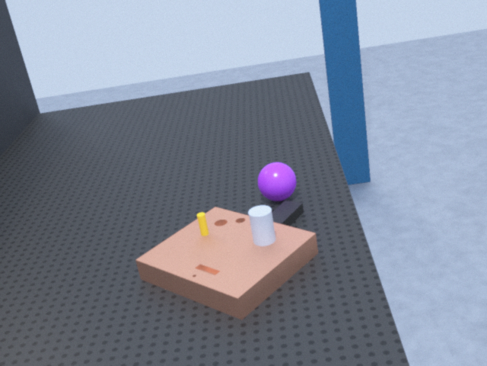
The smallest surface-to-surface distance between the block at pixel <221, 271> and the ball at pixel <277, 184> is 7.6 cm.
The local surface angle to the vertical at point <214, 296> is 0 degrees.
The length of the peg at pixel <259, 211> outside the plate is 4.4 cm.
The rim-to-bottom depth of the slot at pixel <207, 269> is 0.8 cm.
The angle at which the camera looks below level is 25 degrees.
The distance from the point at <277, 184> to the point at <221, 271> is 22.5 cm.
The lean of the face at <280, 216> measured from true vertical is 90 degrees.
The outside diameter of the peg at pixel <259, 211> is 3.0 cm.
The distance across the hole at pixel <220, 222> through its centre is 1.9 cm.
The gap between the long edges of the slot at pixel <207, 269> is 1.0 cm.
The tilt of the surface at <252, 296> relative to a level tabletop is 90 degrees.
